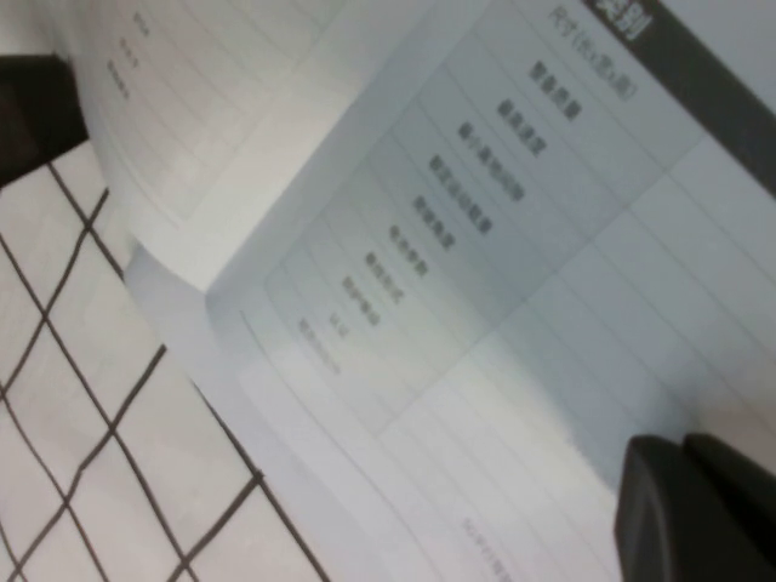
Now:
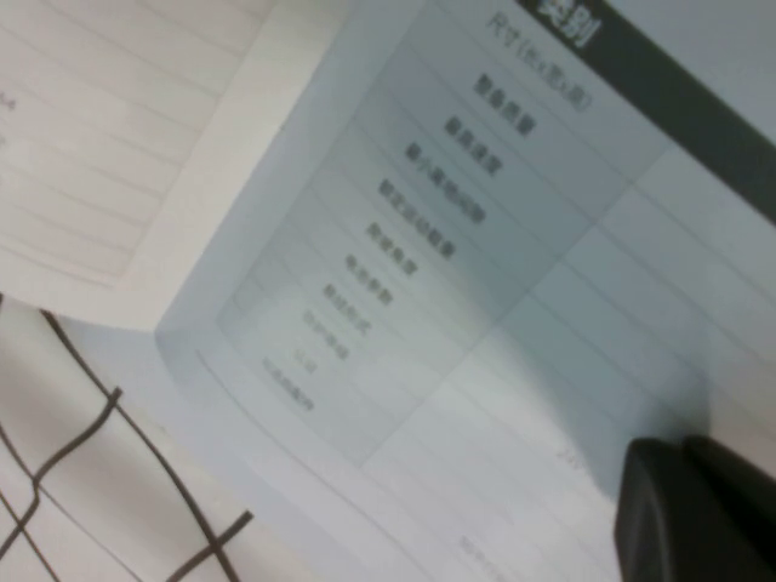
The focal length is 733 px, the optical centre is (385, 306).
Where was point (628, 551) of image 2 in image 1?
on the gripper
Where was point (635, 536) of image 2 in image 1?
on the gripper
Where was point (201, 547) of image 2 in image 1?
out of view
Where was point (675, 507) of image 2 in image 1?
on the gripper
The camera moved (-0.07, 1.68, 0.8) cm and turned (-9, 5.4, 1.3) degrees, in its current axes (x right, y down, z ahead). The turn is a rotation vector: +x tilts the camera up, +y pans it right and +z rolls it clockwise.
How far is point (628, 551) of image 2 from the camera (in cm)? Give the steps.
In image 1: it moves with the camera, so can't triangulate
Depth by eye ≈ 11.4 cm
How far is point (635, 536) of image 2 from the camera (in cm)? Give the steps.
In image 1: it moves with the camera, so can't triangulate
Depth by eye ≈ 10.9 cm
